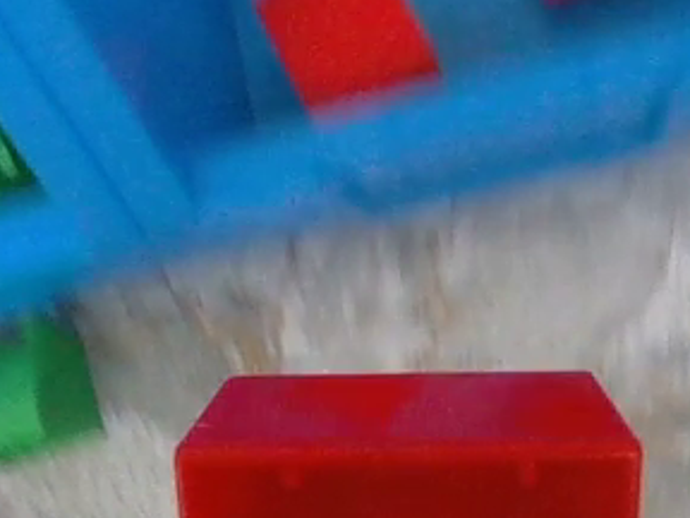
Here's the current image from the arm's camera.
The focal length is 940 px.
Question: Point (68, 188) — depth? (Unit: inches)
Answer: 8 in

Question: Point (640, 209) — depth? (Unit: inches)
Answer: 9 in

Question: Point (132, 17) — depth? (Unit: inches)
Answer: 8 in

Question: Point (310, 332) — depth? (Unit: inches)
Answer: 10 in

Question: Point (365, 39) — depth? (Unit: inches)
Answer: 9 in

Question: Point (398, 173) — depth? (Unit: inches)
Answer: 8 in

